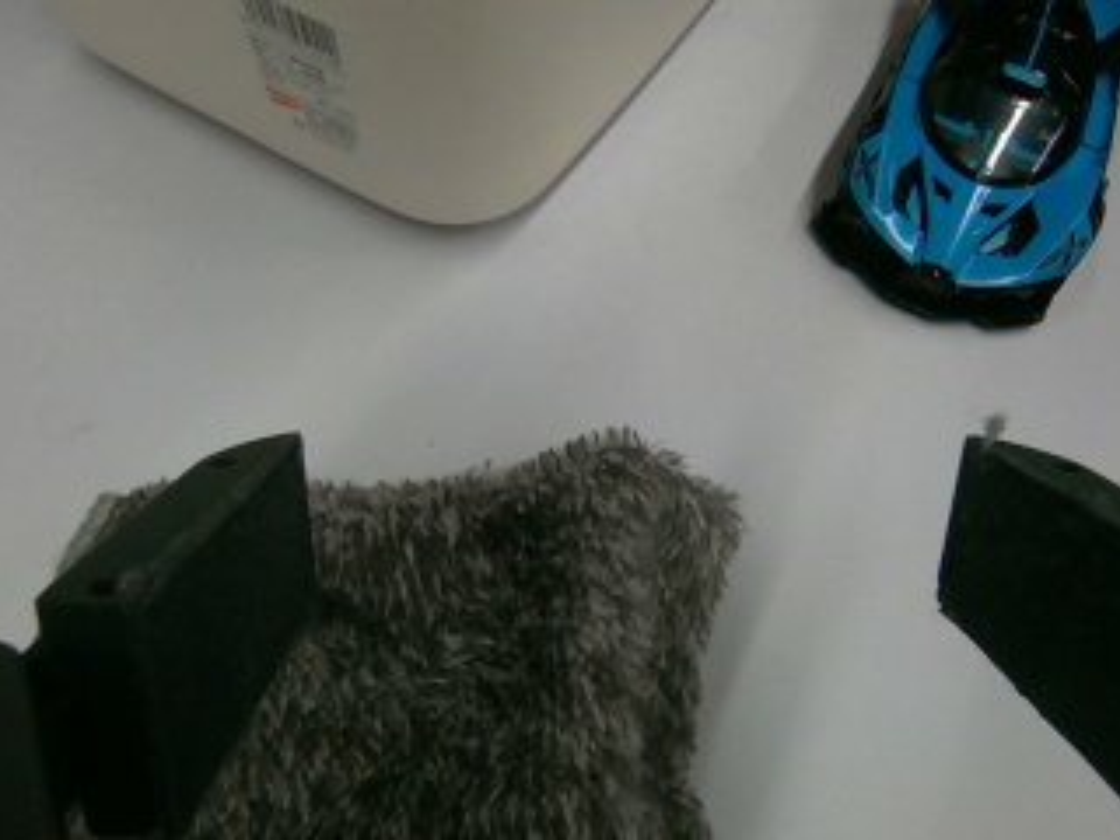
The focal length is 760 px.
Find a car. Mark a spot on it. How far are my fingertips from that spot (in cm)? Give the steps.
Where the fingertips would meet: pixel (625, 470), depth ≈ 11.4 cm
Car: pixel (960, 218), depth ≈ 19.9 cm
Forward = object depth - fingertip depth = 19.9 - 11.4 = 8.5 cm
Right of the fingertips ≈ 9.6 cm
Down from the fingertips ≈ -6.1 cm
Total distance = √(forward² + right² + down²) = √(8.5² + 9.6² + (-6.1)²) = 14.2 cm
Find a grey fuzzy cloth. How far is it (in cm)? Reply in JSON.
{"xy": [481, 705], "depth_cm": 12.2}
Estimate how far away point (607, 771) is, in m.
0.104
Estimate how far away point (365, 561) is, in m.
0.128
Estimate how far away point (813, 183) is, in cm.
23.0
